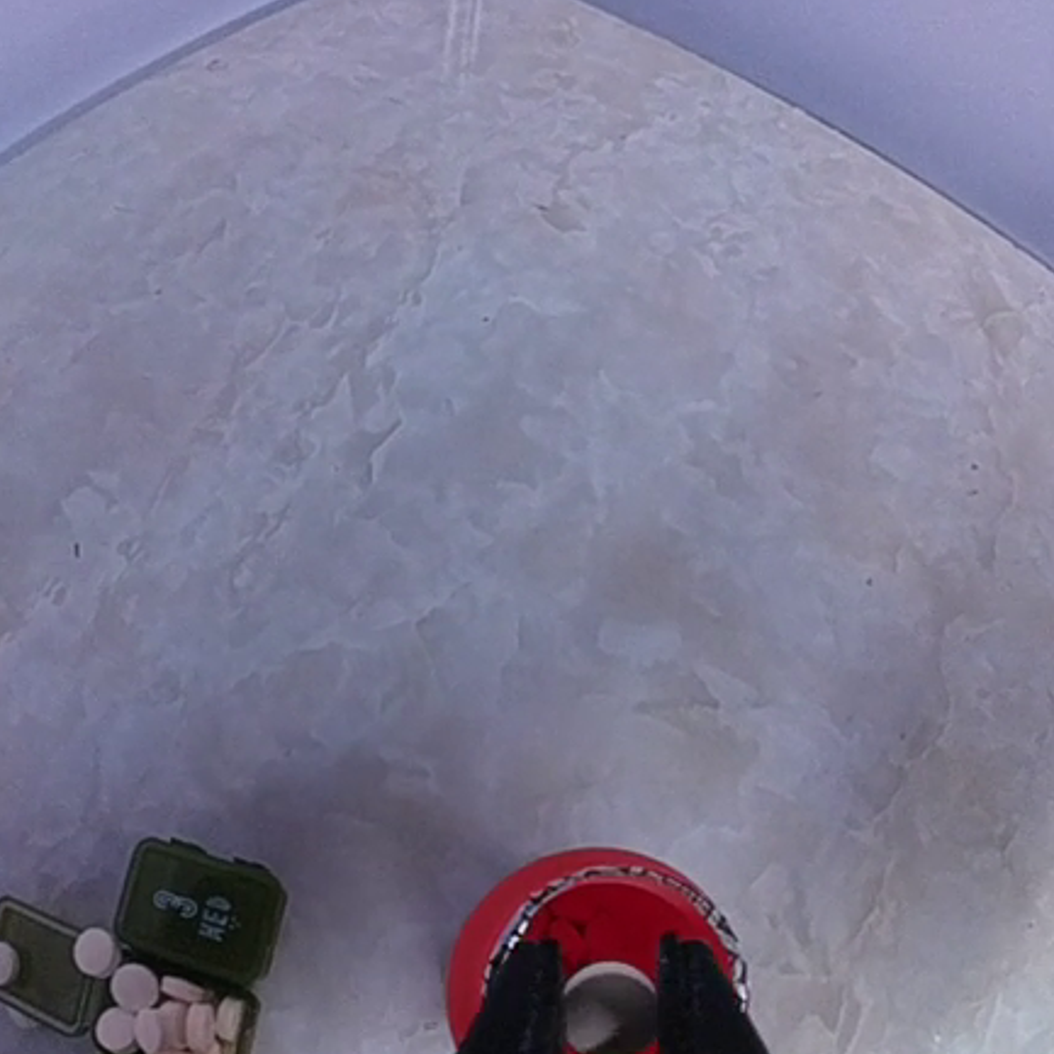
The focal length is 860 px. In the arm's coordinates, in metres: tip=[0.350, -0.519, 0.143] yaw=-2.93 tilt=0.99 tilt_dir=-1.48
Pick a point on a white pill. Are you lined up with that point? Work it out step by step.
White pill: pixel (609, 1016)
Spot straight below the gripper: (593, 974)
Gap right in the picture ≈ 0.003 m
Gap up in the picture ≈ -0.006 m
Picture right, in the arm's axes = (cos(yaw), sin(yaw)) = (cos(-2.93), sin(-2.93)) = (-0.978, -0.210)
Picture up, in the arm's axes = (-sin(yaw), cos(yaw)) = (0.210, -0.978)
Move = gap right × picture right + gap up × picture up = 0.003 × (-0.978, -0.210) + (-0.006) × (0.210, -0.978) = (-0.004, 0.005) m
Goal = tip + move = (0.350, -0.519) + (-0.004, 0.005) = (0.346, -0.514) m
Distance to move = √((-0.004)² + 0.005²) = 0.006 m
Lined up (within 0.02 m)? 0.006 < 0.02, so yes
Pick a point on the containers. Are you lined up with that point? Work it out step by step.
Containers: pixel (161, 996)
Spot straight below the gripper: (593, 974)
Gap right in the picture ≈ -0.088 m
Gap up in the picture ≈ -0.011 m
Picture right, in the arm's axes = (cos(yaw), sin(yaw)) = (cos(-2.93), sin(-2.93)) = (-0.978, -0.210)
Picture up, in the arm's axes = (-sin(yaw), cos(yaw)) = (0.210, -0.978)
Move = gap right × picture right + gap up × picture up = -0.088 × (-0.978, -0.210) + (-0.011) × (0.210, -0.978) = (0.084, 0.029) m
Goal = tip + move = (0.350, -0.519) + (0.084, 0.029) = (0.434, -0.490) m
Distance to move = √(0.084² + 0.029²) = 0.089 m
Lined up (within 0.02 m)? 0.089 ≥ 0.02, so no
